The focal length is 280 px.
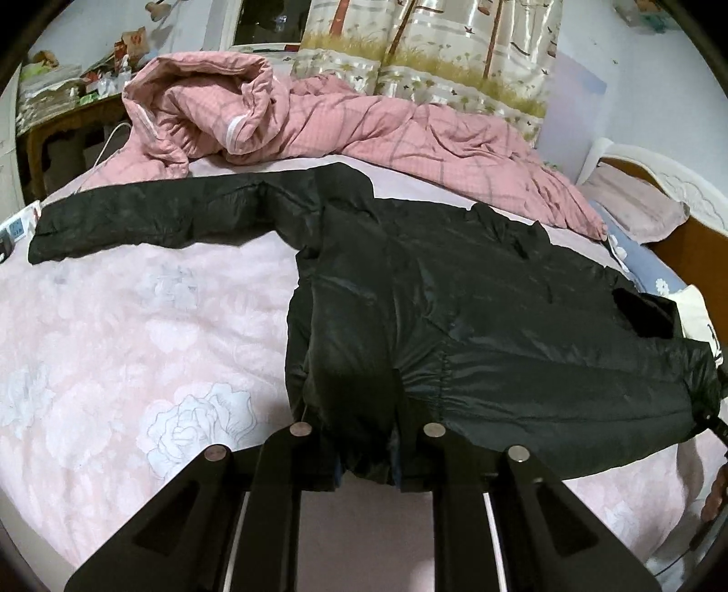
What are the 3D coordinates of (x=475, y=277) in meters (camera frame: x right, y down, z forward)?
(0.116, -0.027, 0.271)

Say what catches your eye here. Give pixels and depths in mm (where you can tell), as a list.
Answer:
- cluttered table (68, 105)
- pink flowered bed sheet (136, 342): 155 mm
- rumpled pink checked quilt (364, 127): 590 mm
- black padded jacket (478, 310): 226 mm

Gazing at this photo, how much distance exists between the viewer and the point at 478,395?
0.547 ft

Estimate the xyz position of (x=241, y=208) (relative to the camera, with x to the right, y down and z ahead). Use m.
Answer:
(-0.118, -0.093, 0.245)

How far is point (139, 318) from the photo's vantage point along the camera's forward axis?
17.1 cm

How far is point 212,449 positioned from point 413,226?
1.058 feet

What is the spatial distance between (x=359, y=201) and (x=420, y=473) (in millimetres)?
285

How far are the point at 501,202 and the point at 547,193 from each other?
20.5cm

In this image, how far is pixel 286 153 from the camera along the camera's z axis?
514 millimetres

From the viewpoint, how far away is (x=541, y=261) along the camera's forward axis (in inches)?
14.34

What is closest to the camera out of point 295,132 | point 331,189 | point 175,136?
point 331,189

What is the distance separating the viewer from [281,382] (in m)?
0.17

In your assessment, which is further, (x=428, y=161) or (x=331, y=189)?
(x=428, y=161)

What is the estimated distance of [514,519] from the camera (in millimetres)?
46

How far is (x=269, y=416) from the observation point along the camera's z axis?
14.9 cm

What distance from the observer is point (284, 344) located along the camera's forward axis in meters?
0.19

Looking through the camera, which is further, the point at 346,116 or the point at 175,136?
the point at 346,116

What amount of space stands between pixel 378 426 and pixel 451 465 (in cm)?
3.1
